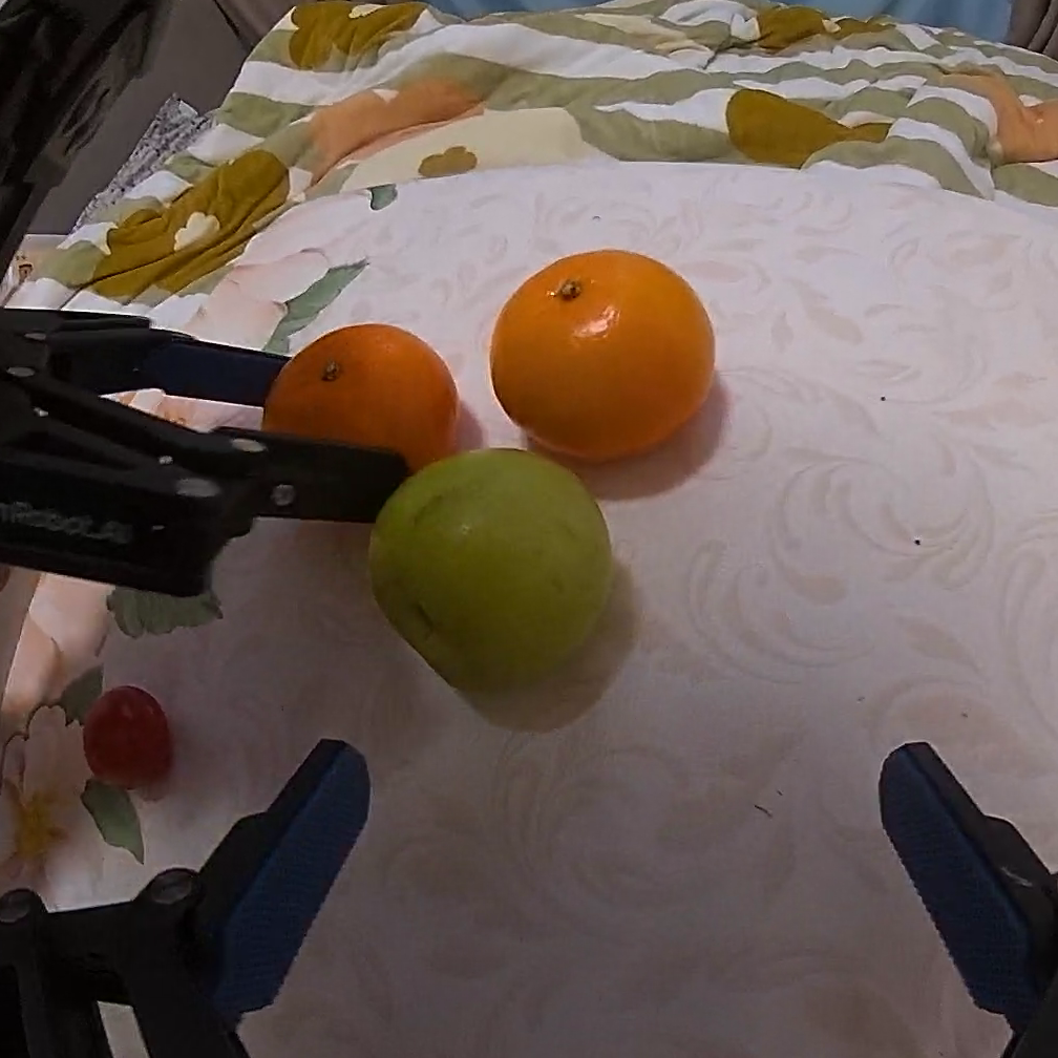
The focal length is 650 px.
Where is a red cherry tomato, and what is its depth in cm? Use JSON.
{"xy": [126, 728], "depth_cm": 14.4}
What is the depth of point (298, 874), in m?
0.079
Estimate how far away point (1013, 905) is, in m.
0.063
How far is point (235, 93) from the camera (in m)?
0.684
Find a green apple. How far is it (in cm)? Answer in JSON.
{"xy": [488, 549], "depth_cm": 11.9}
